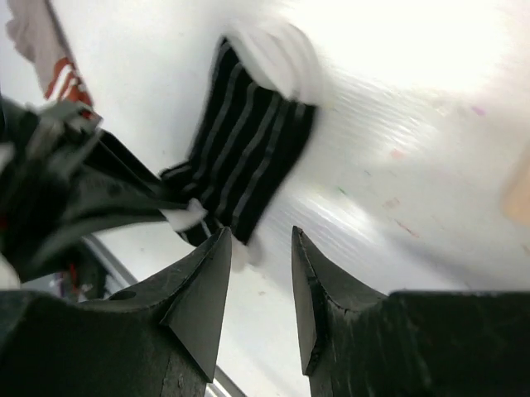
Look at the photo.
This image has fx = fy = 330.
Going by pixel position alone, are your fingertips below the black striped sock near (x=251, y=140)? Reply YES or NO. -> YES
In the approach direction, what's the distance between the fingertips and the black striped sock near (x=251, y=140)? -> 0.093 meters
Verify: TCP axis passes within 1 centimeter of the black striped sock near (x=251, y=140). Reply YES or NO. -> NO
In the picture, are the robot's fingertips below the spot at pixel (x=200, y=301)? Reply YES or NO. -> NO
